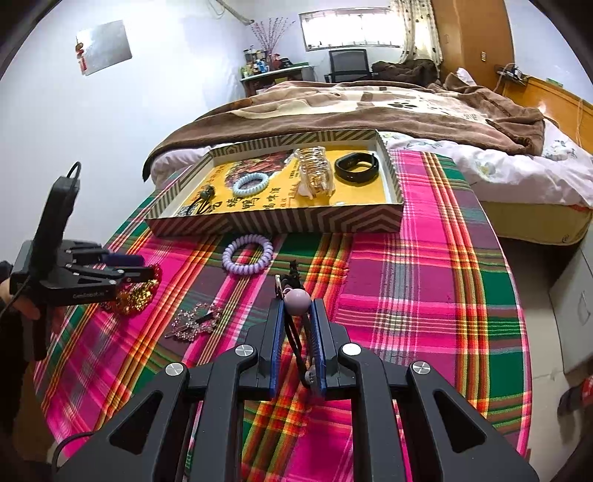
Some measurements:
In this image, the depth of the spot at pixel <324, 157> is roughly 24.3 centimeters.
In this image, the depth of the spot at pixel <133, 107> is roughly 101.6 centimeters.
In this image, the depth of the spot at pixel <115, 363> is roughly 15.3 centimeters.
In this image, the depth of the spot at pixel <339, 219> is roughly 20.9 centimeters.
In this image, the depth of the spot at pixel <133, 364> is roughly 15.2 centimeters.
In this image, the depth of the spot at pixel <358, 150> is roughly 35.4 centimeters.
